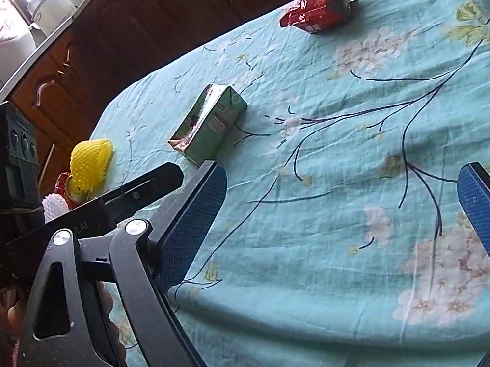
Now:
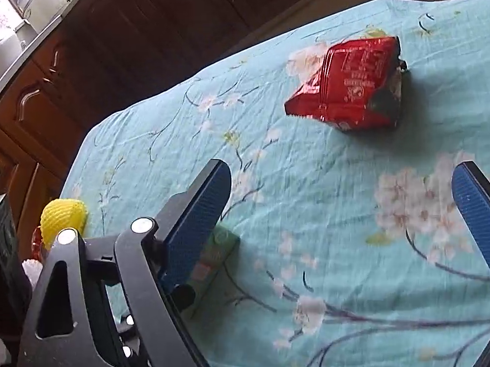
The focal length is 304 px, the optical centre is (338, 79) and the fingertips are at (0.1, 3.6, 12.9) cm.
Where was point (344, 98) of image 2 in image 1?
[314, 5]
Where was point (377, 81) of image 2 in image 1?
out of view
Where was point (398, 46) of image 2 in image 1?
out of view
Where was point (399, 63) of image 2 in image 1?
out of view
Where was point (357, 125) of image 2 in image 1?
[322, 23]
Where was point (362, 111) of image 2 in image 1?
[323, 10]
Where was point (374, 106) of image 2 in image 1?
[331, 7]
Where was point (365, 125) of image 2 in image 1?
[326, 22]
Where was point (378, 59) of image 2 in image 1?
out of view
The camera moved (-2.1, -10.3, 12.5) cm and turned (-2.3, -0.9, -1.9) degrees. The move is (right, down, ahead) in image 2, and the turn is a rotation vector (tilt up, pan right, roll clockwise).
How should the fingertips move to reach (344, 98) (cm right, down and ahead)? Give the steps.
Same point in image 1: (314, 5)
Lens distortion: small
Corrected for the turn = (314, 5) rotated by (2.3, 0.9, 1.9) degrees = (321, -9)
Shift in y = -9 − 98 = -107 px
Pixels from centre = -9 − 79 = -88 px
Depth = (focal length × move down − pixels from centre × move ahead) ÷ shift = (304 × (-10.3) − (-88) × 12.5) ÷ (-107) = (-3131.2 − (-1100)) ÷ (-107) = -2031.2 ÷ (-107) = 19.0 cm
Right of the camera = (x − centre x) × depth ÷ focal length = (344 − 338) × 19.0 ÷ 304 = 0.4 cm
Down from the camera = (y − centre y) × depth ÷ focal length = (98 − 79) × 19.0 ÷ 304 = 1.2 cm
Offset = (right, down, depth) − fingertips = (0.4, 1.2, 19.0) − (0.1, 3.6, 12.9) = (0.3, -2.4, 6.1) cm
Between the fingers? no
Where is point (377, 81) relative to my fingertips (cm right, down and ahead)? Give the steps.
Same point in image 1: out of view, so can't triangulate
Depth by eye ≈ 18.2 cm
Right of the camera = (x − centre x) × depth ÷ focal length = (377 − 338) × 18.2 ÷ 304 = 2.3 cm
Down from the camera = (y − centre y) × depth ÷ focal length = (81 − 79) × 18.2 ÷ 304 = 0.1 cm
Offset = (right, down, depth) − fingertips = (2.3, 0.1, 18.2) − (0.1, 3.6, 12.9) = (2.2, -3.5, 5.3) cm
Between the fingers? no
